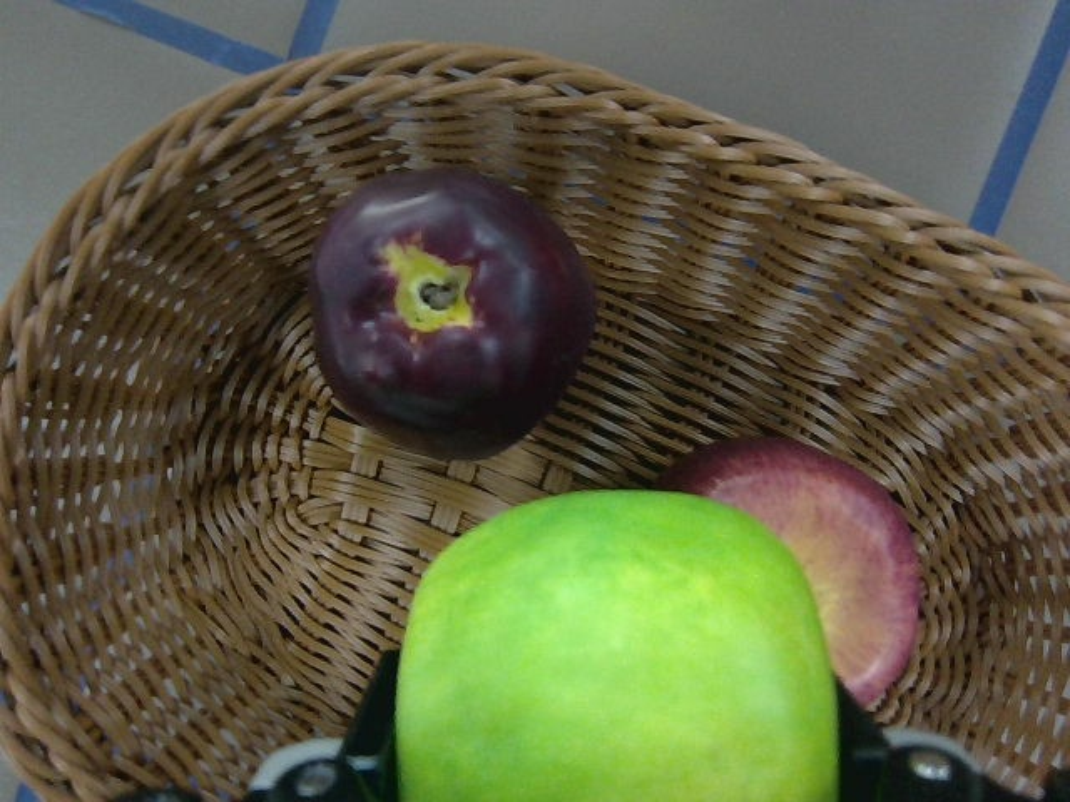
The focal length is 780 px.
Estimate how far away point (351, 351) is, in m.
0.180
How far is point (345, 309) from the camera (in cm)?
17.8
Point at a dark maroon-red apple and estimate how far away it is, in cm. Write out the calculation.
Location: (452, 293)
Edge pixels: (316, 245), (572, 373)
Size in pixels = sqrt((572 - 316)^2 + (373 - 245)^2) = 286 px
Physical size: about 6.9 cm
Depth = focal length * physical size / size in pixels = 780 * 6.9 / 286 = 18.8 cm
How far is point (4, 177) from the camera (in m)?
0.260
